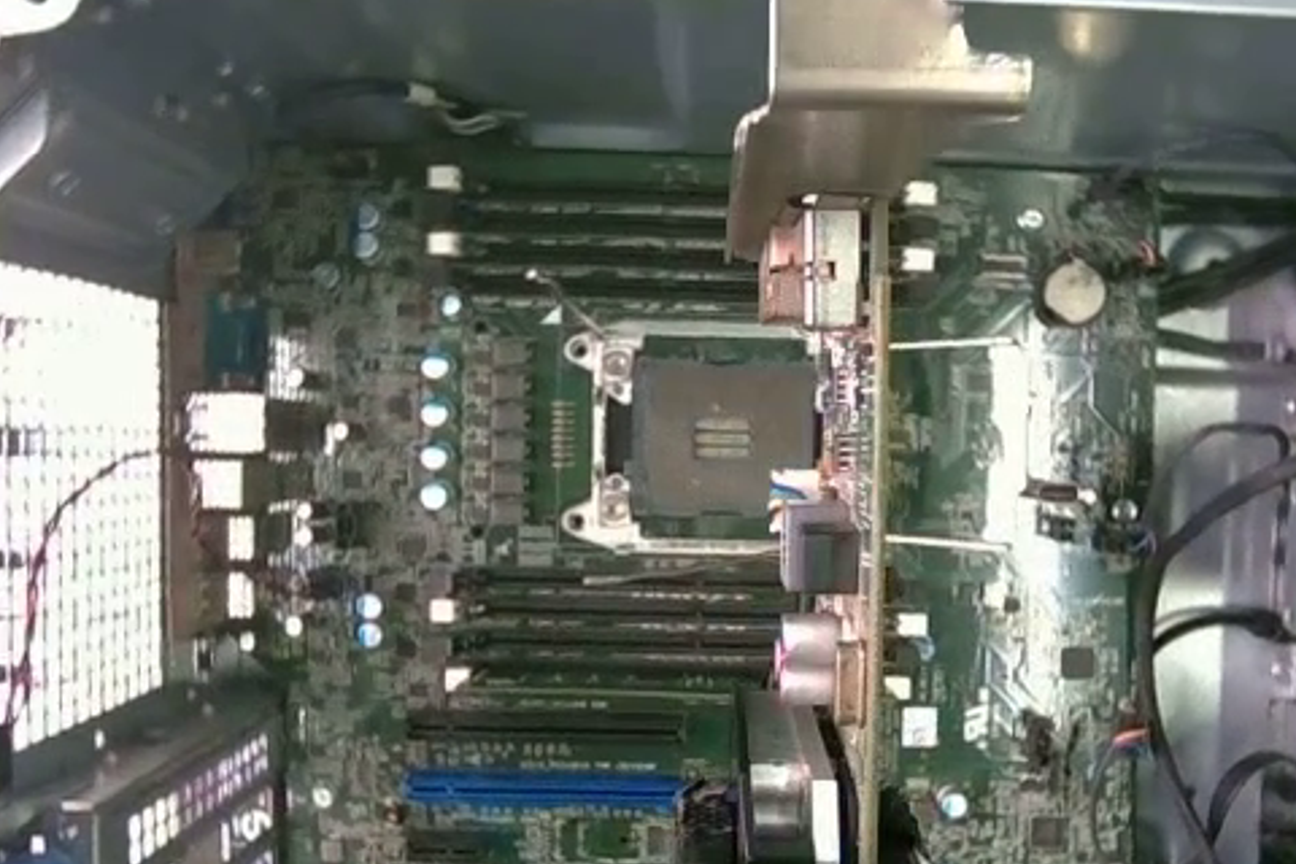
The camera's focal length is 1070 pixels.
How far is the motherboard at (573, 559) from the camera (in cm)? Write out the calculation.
Physical size ≈ 29.8 cm
Opposite edges: (208, 563), (1137, 554)
Size in the image = √((1137 - 208)² + (563 - 554)²) = 929 px
Depth = focal length × physical size / size in the image = 1070 × 29.8 / 929 = 34.3 cm
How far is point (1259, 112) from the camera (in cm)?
27.5
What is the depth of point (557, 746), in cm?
35.0
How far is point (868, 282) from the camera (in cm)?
12.8
